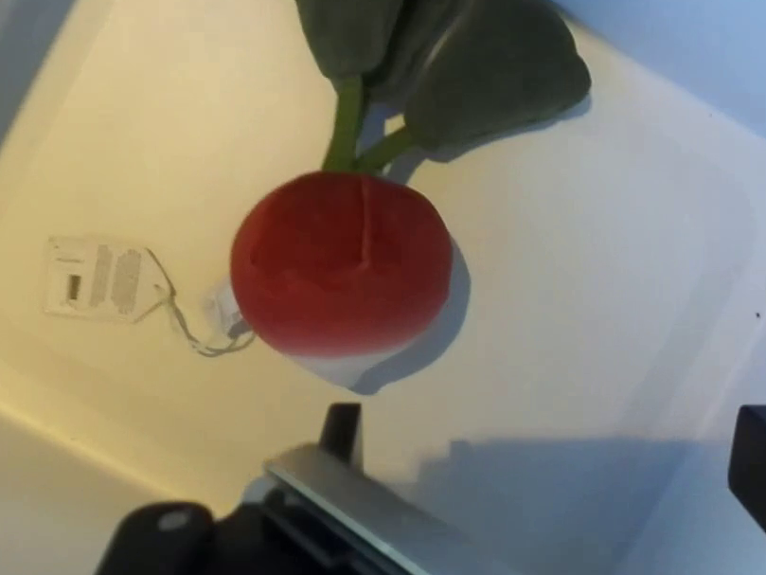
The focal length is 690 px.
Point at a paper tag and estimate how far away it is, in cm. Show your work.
Pixel: (107, 281)
Opposite edges: (46, 275), (168, 284)
Apparent span = √((168 - 46)² + (284 - 275)²) = 122 px
Real span ≈ 5.2 cm
Distance = focal length · real span / apparent span = 690 · 5.2 / 122 = 29.4 cm
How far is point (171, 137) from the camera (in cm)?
29.2
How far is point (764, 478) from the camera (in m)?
0.149
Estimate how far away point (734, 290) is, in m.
0.308
